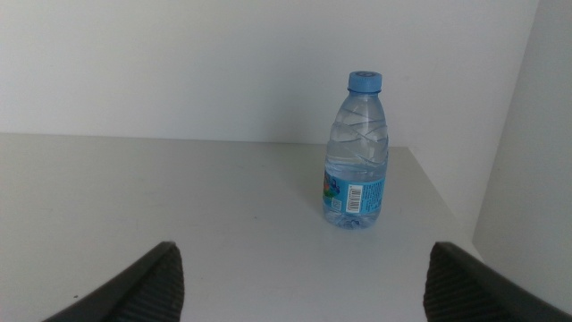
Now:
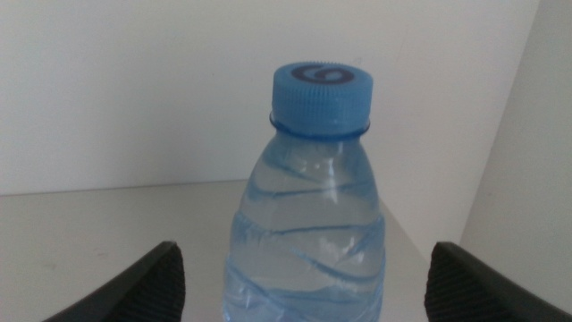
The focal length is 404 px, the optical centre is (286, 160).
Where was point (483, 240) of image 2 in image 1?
[493, 201]
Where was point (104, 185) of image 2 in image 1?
[259, 140]
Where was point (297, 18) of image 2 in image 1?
[370, 53]
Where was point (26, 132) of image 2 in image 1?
[229, 108]
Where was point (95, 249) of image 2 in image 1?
[259, 164]
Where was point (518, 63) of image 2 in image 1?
[517, 82]
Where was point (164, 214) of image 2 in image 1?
[290, 155]
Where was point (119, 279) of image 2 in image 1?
on the gripper
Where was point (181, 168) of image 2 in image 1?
[300, 135]
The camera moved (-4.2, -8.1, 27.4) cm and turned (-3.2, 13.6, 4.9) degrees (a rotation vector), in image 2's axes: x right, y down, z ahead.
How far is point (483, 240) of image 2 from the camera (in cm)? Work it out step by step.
In image 1: (493, 201)
Lens distortion: small
Corrected for the turn = (493, 201) rotated by (3.2, -13.6, -4.9) degrees = (384, 163)
Shift in x = 384 - 483 = -99 px
Pixels from centre = 384 - 286 = 98 px
Depth = (focal length * move right - pixels from centre * move ahead) / shift = (404 * (-4.2) - 98 * 27.4) / (-99) = (-1696.8 - 2685.2) / (-99) = -4382 / (-99) = 44.3 cm
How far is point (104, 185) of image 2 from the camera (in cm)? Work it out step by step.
In image 1: (259, 140)
Lens distortion: small
Corrected for the turn = (259, 140) rotated by (3.2, -13.6, -4.9) degrees = (156, 123)
Shift in y = 123 - 185 = -62 px
Pixels from centre = 123 - 160 = -37 px
Depth = (focal length * move down - pixels from centre * move ahead) / shift = (404 * (-8.1) - (-37) * 27.4) / (-62) = (-3272.4 - (-1013.8)) / (-62) = -2258.6 / (-62) = 36.4 cm
